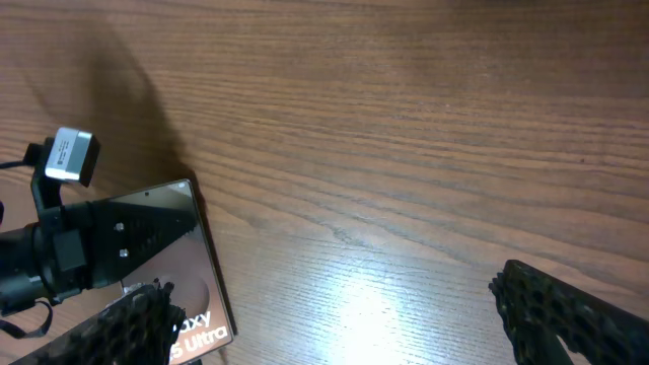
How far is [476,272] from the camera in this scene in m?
0.247

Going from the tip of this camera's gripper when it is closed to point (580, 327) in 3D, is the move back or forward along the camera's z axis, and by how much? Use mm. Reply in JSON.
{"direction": "back", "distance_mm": 31}

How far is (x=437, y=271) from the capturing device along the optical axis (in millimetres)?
255

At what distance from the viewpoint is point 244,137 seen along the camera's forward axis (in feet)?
0.984

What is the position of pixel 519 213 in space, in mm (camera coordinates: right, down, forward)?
(142, 23, 234)

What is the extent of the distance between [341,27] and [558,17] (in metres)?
0.151

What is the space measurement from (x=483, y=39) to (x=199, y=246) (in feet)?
0.970

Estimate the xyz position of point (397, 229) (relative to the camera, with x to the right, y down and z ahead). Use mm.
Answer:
(60, 39, 263)

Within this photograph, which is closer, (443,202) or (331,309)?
(443,202)

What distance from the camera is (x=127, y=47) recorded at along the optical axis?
33.5cm

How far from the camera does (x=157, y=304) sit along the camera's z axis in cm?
9.1

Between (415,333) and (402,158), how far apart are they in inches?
5.54

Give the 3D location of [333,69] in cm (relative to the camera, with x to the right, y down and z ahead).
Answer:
(1.0, -9.2, 27.0)

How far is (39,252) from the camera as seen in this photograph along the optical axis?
0.776 feet

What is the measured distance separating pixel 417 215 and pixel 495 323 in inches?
3.88

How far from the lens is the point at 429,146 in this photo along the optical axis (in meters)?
0.250

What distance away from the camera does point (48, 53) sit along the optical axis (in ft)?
1.218

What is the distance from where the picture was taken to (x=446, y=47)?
242 mm

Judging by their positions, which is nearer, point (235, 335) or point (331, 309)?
point (331, 309)

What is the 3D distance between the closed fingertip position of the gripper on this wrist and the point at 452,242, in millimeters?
185

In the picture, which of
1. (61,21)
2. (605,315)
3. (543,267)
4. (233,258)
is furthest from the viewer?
(61,21)

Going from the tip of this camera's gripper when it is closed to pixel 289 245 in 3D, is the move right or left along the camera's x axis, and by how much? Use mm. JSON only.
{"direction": "left", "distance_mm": 28}

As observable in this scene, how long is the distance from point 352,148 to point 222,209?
138 millimetres

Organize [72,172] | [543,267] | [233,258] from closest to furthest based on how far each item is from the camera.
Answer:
[543,267] < [72,172] < [233,258]

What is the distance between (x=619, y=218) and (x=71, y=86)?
51.5 centimetres

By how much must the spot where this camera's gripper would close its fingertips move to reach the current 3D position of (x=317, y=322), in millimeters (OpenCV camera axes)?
(-3, 91, 196)

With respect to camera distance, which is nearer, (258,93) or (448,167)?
(448,167)
